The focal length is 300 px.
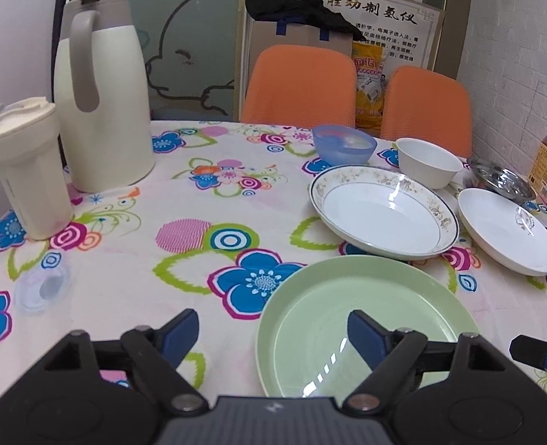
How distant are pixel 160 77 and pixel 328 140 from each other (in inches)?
52.87

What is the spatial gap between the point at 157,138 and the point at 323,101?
1.982 feet

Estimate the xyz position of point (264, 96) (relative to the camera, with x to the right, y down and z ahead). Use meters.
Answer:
(-0.030, -0.418, 0.939)

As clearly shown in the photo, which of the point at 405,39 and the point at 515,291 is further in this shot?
the point at 405,39

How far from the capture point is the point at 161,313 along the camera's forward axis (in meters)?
0.219

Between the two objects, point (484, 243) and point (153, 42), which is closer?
point (484, 243)

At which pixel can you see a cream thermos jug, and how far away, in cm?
(102,106), 28.9 cm

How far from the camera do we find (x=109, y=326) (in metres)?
0.202

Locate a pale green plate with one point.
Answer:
(308, 317)

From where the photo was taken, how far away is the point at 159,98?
1483 mm

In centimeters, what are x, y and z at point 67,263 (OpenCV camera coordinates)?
(-20.6, 3.8, 24.8)

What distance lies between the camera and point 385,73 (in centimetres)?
128.0

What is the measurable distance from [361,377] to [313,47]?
0.985 metres

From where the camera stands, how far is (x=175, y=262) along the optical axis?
0.869 ft

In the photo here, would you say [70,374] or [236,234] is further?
[236,234]

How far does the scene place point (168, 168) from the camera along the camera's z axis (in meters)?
0.410

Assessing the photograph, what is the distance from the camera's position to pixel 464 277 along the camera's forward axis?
0.271 meters

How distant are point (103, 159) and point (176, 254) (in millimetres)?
173

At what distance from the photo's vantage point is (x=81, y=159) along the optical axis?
0.320 meters

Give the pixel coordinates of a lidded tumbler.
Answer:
[24,165]
